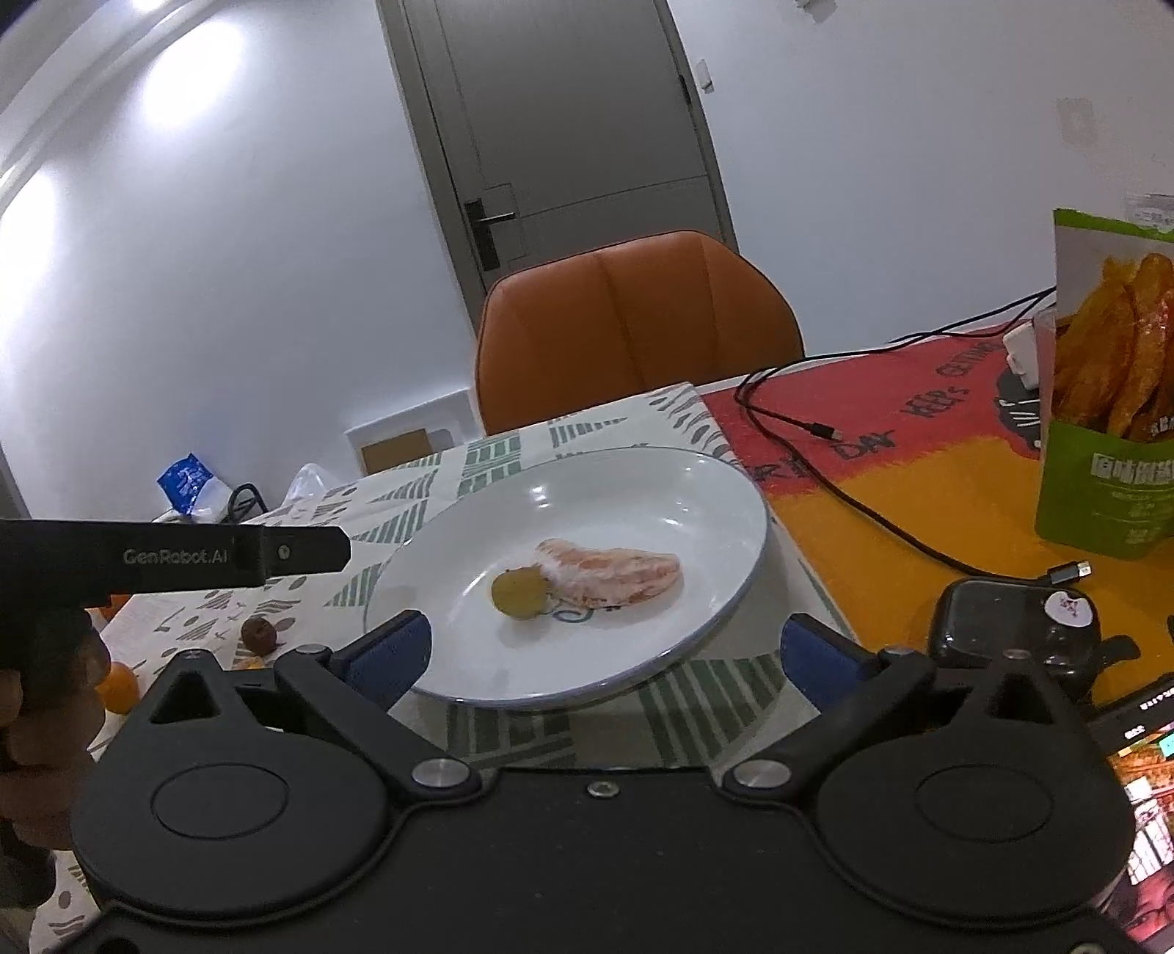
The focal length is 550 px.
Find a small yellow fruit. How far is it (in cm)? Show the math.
Position in the image: (519, 591)
Opposite edges: (491, 592), (547, 592)
Size in the image = 547 - 491 = 56 px
Actual size: about 2.9 cm
Depth = focal length * actual size / size in the image = 550 * 2.9 / 56 = 28.5 cm
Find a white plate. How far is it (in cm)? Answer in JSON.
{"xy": [690, 505], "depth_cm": 29.7}
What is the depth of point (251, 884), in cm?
3.2
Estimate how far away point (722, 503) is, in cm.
27.9
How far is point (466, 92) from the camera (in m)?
1.349
